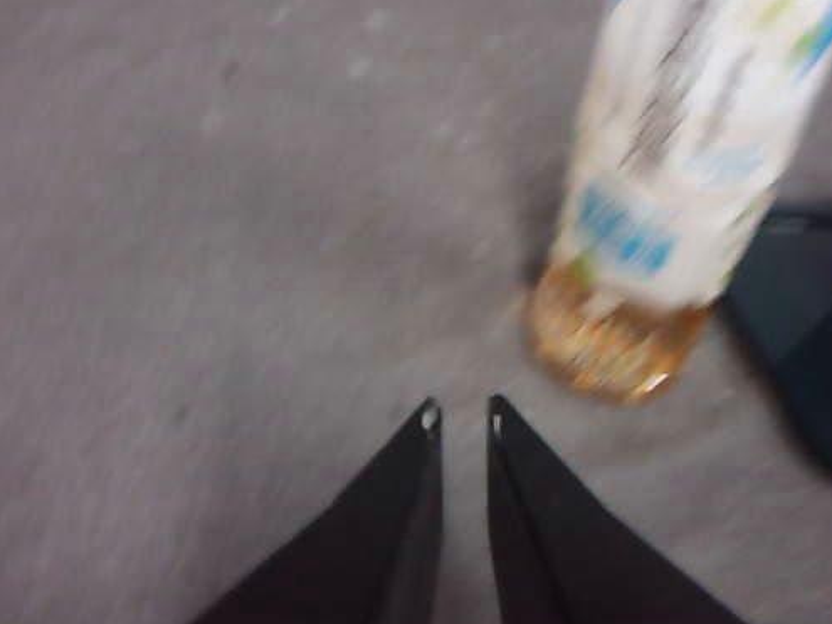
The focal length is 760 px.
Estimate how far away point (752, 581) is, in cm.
24.0
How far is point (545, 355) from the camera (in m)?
0.291
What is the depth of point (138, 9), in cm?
48.5
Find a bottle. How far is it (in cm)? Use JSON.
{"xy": [731, 5], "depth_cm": 18.5}
